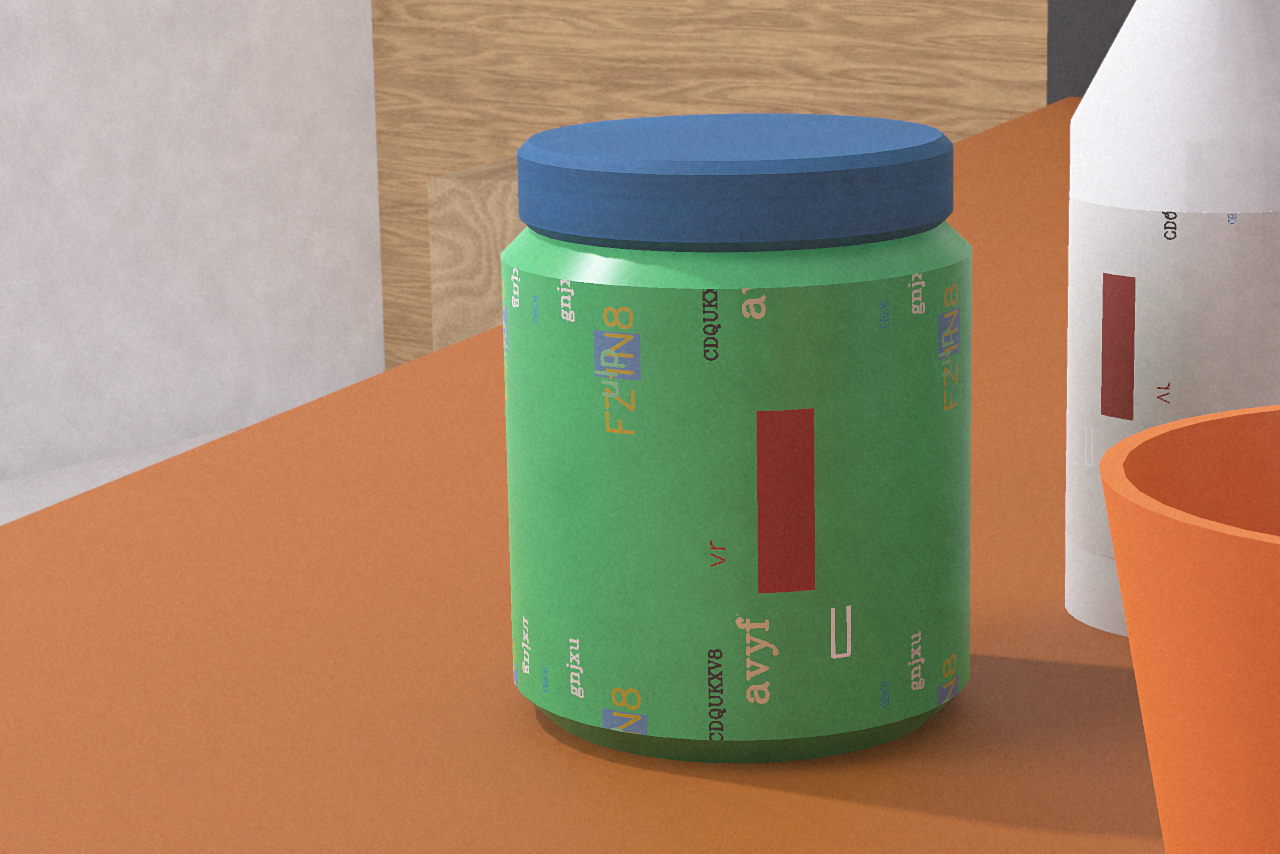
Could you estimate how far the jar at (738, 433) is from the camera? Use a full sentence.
The jar at (738, 433) sits 47.5cm from the camera.
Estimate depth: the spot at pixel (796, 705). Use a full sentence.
The camera depth at the spot at pixel (796, 705) is 48.6cm.
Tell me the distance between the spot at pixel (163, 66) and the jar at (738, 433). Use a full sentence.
distance from the spot at pixel (163, 66) to the jar at (738, 433) is roughly 400.2cm
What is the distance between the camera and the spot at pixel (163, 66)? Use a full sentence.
The spot at pixel (163, 66) is at a depth of 437.3cm.
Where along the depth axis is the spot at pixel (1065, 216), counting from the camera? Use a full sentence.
The spot at pixel (1065, 216) has a depth from the camera of 111.7cm.
